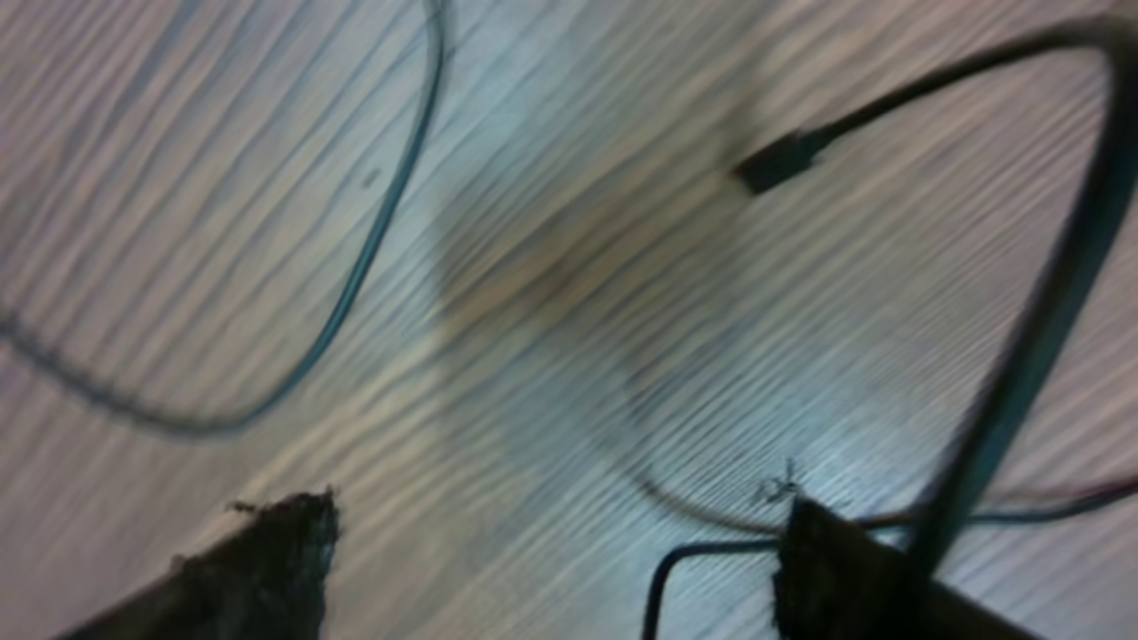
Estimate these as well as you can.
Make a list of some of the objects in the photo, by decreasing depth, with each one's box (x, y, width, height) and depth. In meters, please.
- black cable: [635, 475, 503, 62], 0.213 m
- black cable: [0, 0, 448, 437], 0.203 m
- black cable: [644, 18, 494, 622], 0.189 m

